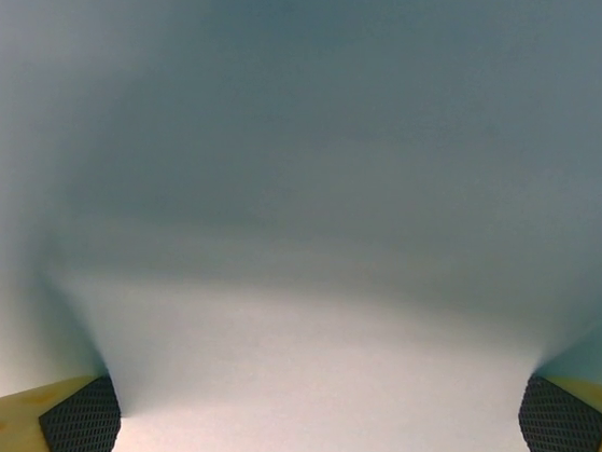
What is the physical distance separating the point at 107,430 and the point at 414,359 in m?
0.066

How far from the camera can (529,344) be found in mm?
82

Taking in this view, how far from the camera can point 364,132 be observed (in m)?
0.067

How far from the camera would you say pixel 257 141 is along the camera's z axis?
0.068 metres

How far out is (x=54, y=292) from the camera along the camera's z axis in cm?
8.2

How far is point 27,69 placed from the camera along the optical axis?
6.5 centimetres

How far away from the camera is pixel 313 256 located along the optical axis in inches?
3.00

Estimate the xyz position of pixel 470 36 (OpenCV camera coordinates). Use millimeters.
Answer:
(24, -27, 60)

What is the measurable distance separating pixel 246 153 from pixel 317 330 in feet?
0.122

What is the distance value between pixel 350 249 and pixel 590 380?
0.060 meters

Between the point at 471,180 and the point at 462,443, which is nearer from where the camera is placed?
the point at 471,180

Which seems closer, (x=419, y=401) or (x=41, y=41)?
(x=41, y=41)

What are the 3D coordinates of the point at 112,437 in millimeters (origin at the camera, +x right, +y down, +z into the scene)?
(-41, 46, 91)

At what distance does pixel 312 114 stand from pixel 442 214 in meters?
0.028

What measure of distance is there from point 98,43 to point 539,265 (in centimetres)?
8.1

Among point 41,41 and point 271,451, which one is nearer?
point 41,41

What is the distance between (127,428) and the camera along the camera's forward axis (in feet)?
0.317

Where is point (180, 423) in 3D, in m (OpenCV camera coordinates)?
(-0.028, 0.045, 0.095)

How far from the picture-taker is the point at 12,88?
6.6cm

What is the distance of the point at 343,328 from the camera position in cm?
8.2

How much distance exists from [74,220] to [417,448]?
3.46 inches
